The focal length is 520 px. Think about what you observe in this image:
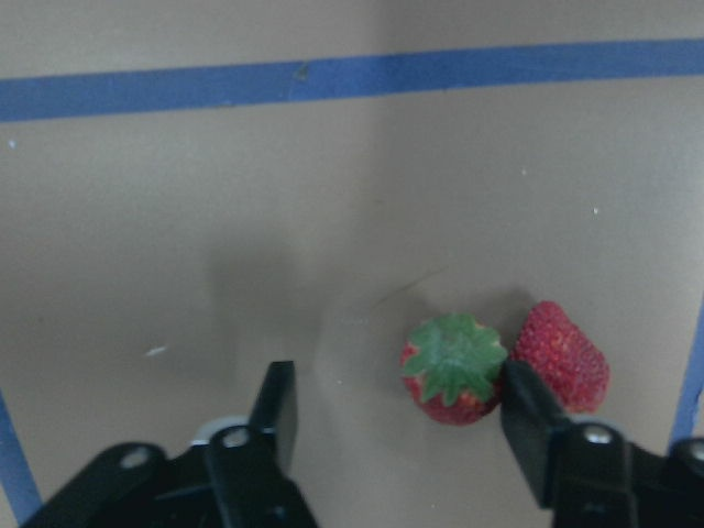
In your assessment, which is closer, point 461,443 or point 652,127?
point 652,127

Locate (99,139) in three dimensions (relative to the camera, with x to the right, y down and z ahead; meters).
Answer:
(-0.066, -0.031, 0.130)

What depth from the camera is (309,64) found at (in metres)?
0.131

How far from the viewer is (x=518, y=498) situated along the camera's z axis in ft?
0.667

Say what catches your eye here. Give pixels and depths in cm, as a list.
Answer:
- capped strawberry [452, 371]: 14.1 cm

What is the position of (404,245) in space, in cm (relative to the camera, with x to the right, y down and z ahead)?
(1.3, -0.5, 15.4)

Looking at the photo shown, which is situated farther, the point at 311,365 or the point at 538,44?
the point at 311,365

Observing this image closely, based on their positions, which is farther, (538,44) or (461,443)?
(461,443)

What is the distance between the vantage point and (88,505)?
88 millimetres

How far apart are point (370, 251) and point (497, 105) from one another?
55 millimetres

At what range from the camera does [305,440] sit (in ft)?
0.576

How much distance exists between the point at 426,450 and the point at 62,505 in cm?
12.6

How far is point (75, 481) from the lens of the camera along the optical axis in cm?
9.5

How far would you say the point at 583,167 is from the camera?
154 millimetres

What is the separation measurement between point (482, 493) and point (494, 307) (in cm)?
8.1

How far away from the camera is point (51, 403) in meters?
0.155

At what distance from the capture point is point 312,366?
0.165 meters
